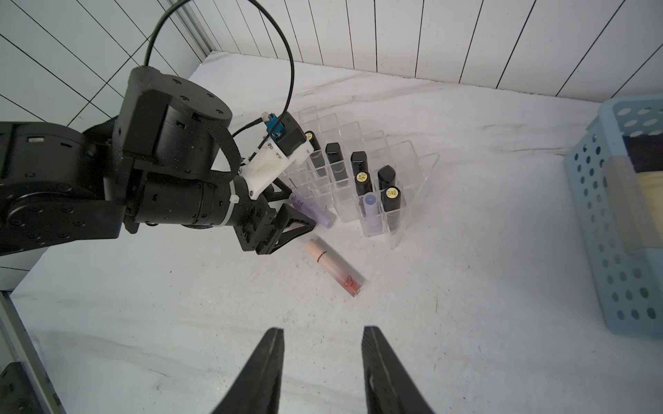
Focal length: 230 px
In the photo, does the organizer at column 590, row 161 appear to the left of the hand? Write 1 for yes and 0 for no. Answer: 0
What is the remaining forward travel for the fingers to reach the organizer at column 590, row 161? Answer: 18.4 centimeters in the pointing direction.
